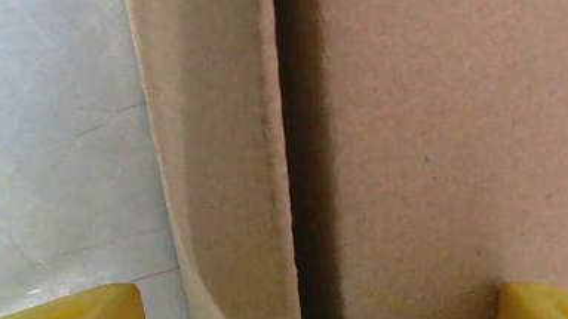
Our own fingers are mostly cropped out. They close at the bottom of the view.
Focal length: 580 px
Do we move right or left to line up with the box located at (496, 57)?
right
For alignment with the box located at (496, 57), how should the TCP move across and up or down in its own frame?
2.7 centimeters right / 3.9 centimeters up
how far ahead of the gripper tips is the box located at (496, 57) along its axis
1.3 centimeters
